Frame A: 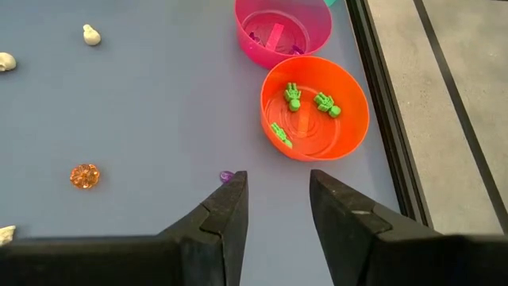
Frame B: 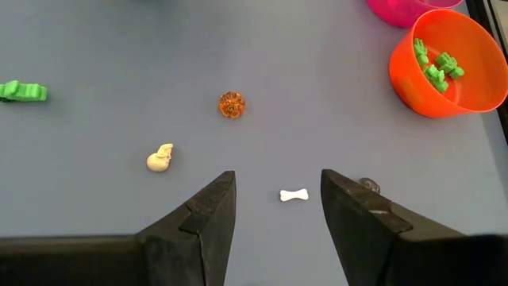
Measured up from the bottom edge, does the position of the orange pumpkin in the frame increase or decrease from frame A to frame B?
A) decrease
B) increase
B)
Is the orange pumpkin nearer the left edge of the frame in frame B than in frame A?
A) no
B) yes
A)
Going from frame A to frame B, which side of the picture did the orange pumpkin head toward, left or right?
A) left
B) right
B)
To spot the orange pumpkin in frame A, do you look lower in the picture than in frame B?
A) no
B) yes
B)
